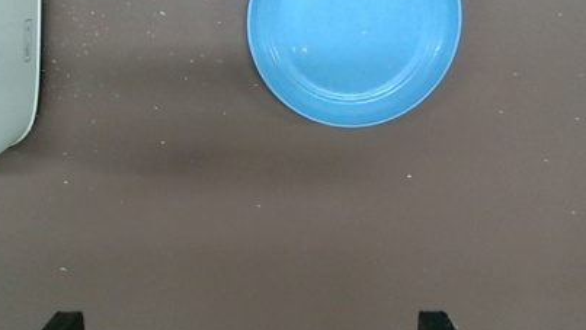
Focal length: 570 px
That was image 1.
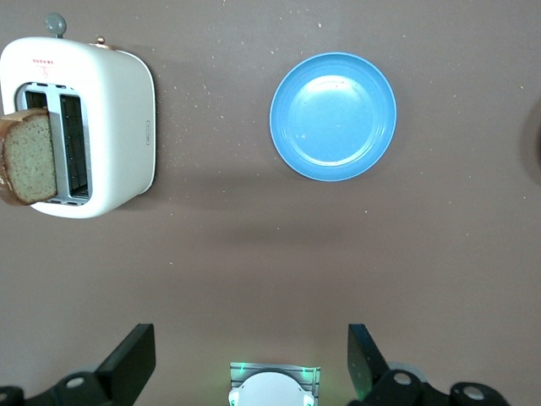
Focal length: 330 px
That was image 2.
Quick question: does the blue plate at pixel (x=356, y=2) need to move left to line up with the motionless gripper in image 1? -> yes
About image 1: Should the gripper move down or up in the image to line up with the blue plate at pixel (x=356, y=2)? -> up
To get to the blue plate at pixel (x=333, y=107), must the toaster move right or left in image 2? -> right
